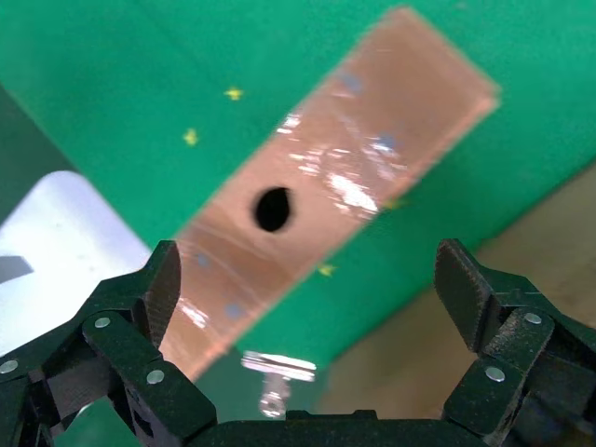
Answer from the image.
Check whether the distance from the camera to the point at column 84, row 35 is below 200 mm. No.
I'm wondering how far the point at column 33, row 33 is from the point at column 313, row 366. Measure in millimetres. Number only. 479
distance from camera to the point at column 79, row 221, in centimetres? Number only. 47.5
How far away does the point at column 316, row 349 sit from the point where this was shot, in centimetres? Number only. 44.6
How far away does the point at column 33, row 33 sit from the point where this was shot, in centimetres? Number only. 43.1
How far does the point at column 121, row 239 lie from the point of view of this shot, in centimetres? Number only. 46.9
